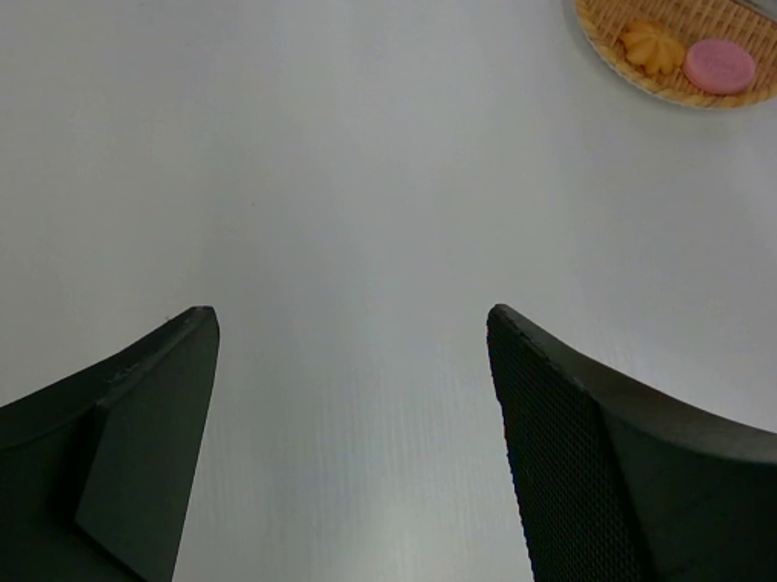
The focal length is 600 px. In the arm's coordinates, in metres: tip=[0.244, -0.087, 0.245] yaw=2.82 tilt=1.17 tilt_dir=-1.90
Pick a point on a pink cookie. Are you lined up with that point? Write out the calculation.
Pink cookie: at (720, 66)
Spot straight below the gripper: (350, 384)
Offset right in the image: about 0.249 m
Offset up in the image: about 0.204 m
Image right, in the arm's axes = (cos(yaw), sin(yaw)) = (cos(2.82), sin(2.82)) = (-0.949, 0.316)
Image up, in the arm's axes = (-sin(yaw), cos(yaw)) = (-0.316, -0.949)
Move = offset right * image right + offset up * image up = 0.249 * (-0.949, 0.316) + 0.204 * (-0.316, -0.949) = (-0.301, -0.115) m
Target = tip + move = (0.244, -0.087) + (-0.301, -0.115) = (-0.057, -0.202) m
Length of the move = sqrt((-0.301)^2 + (-0.115)^2) = 0.322 m
Lined up (within 0.02 m)? 0.322 >= 0.02, so no
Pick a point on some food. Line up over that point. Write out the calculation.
Food: at (654, 49)
Spot straight below the gripper: (350, 384)
Offset right in the image: about 0.204 m
Offset up in the image: about 0.214 m
Image right, in the arm's axes = (cos(yaw), sin(yaw)) = (cos(2.82), sin(2.82)) = (-0.949, 0.316)
Image up, in the arm's axes = (-sin(yaw), cos(yaw)) = (-0.316, -0.949)
Move = offset right * image right + offset up * image up = 0.204 * (-0.949, 0.316) + 0.214 * (-0.316, -0.949) = (-0.261, -0.139) m
Target = tip + move = (0.244, -0.087) + (-0.261, -0.139) = (-0.017, -0.226) m
Length of the move = sqrt((-0.261)^2 + (-0.139)^2) = 0.296 m
Lined up before moving (within 0.02 m)? 0.296 >= 0.02, so no
